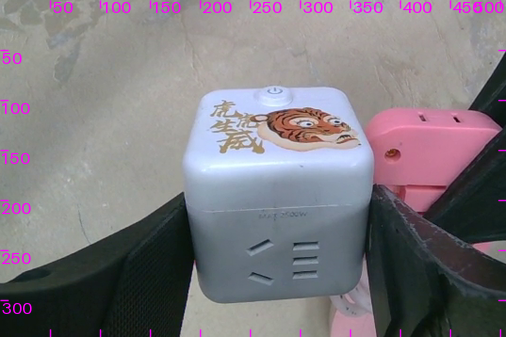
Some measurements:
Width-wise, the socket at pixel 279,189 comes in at 5.4 cm.
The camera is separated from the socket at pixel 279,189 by 11.4 cm.
